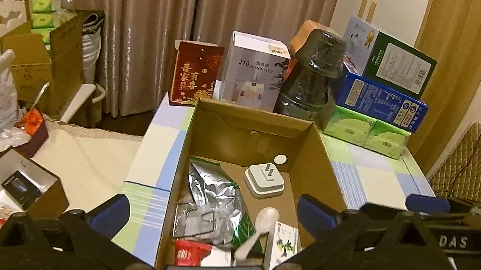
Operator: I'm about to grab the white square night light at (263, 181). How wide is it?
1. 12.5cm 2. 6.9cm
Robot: 2. 6.9cm
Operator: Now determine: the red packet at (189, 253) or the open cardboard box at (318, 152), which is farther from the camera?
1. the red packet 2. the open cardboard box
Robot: 2. the open cardboard box
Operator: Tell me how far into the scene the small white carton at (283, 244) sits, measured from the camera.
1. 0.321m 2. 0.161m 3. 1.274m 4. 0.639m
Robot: 1. 0.321m
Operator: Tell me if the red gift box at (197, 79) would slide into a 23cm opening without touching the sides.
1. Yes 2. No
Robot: 1. Yes
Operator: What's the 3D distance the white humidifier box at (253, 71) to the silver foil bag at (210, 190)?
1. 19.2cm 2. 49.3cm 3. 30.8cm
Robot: 3. 30.8cm
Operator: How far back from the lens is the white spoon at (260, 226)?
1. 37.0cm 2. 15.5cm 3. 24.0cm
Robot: 1. 37.0cm
